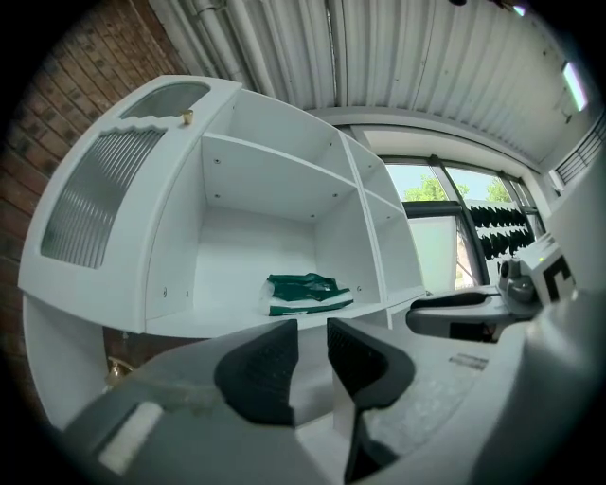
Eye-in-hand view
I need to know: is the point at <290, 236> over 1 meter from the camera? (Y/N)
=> N
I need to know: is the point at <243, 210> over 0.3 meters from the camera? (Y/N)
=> Y
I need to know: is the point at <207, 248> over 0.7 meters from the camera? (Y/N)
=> N
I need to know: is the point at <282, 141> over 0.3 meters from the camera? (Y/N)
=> Y
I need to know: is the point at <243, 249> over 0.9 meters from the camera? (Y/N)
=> N
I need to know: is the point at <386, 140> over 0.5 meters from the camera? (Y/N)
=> Y
